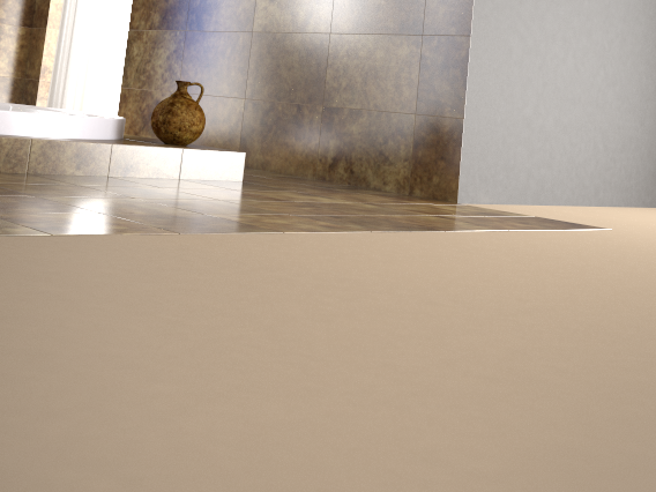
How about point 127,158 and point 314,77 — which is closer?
point 127,158

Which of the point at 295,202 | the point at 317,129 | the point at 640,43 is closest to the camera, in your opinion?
the point at 295,202

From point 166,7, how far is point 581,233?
3182 millimetres

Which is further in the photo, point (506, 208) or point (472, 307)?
point (506, 208)

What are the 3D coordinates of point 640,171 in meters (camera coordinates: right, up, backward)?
(1.67, 0.40, -5.42)

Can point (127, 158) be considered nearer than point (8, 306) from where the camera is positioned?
No

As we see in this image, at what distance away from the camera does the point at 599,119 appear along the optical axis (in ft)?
16.6

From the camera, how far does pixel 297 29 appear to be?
499 cm

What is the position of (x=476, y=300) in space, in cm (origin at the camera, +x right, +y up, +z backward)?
(27, -9, -192)

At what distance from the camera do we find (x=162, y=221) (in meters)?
2.60

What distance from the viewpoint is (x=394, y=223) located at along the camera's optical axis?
317 cm

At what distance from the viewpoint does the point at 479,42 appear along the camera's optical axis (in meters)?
4.28

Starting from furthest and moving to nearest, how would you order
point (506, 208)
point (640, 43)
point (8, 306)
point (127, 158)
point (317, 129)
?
point (640, 43)
point (317, 129)
point (506, 208)
point (127, 158)
point (8, 306)

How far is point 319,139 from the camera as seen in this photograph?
4.89 m

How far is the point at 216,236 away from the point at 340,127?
244cm

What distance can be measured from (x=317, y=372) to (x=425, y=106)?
10.7 feet

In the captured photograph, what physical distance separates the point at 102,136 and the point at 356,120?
1.25m

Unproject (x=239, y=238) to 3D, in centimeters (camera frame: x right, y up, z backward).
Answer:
(-21, 2, -244)

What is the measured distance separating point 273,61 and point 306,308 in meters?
3.61

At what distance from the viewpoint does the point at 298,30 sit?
4982mm

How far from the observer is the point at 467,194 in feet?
14.3

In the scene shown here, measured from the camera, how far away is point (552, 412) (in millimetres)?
1217

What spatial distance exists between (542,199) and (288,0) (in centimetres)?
160
